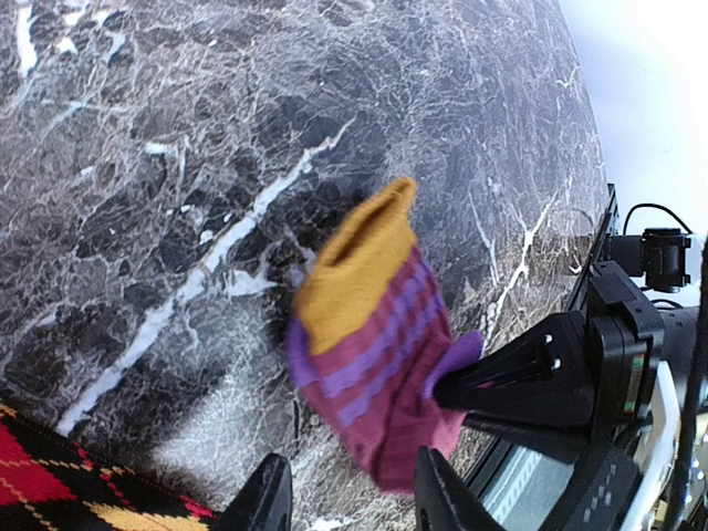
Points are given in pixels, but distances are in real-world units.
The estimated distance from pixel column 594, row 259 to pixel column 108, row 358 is 53.2 cm.
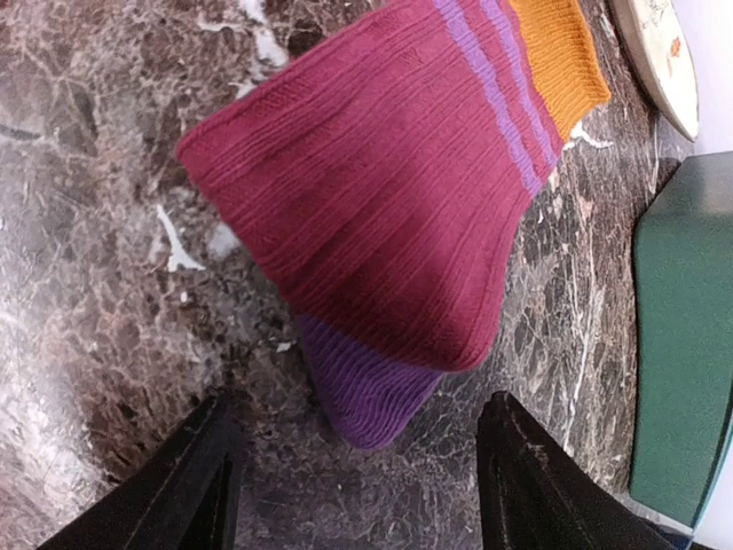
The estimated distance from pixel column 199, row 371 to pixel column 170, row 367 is 0.7 cm.
